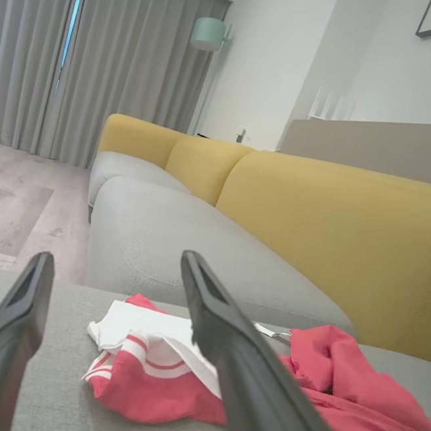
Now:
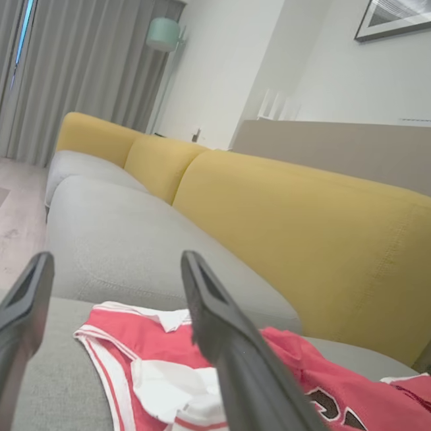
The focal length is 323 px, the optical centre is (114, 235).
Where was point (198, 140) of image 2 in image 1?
[242, 141]
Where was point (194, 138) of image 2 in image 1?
[238, 138]
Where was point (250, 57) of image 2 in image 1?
[301, 55]
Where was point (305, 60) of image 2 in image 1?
[361, 56]
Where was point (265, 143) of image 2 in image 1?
[316, 144]
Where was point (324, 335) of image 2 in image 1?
[380, 344]
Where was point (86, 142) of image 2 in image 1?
[127, 143]
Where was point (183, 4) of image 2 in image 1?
[229, 3]
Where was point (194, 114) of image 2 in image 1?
[239, 115]
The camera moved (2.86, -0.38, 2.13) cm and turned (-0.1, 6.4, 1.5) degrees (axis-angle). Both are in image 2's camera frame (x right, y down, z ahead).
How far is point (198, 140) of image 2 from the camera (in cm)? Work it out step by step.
In image 1: (242, 141)
Lens distortion: small
With the camera's turn undone = (242, 141) rotated by (0.1, -6.4, -1.5) degrees = (200, 141)
Parallax in x = 200 - 198 = 2 px, too small to triangulate
Depth by eye ≈ 229.4 cm
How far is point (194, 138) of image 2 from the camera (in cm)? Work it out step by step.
In image 1: (238, 138)
Lens distortion: small
With the camera's turn undone = (238, 138) rotated by (0.1, -6.4, -1.5) degrees = (196, 138)
Parallax in x = 196 - 194 = 2 px, too small to triangulate
Depth by eye ≈ 236.7 cm
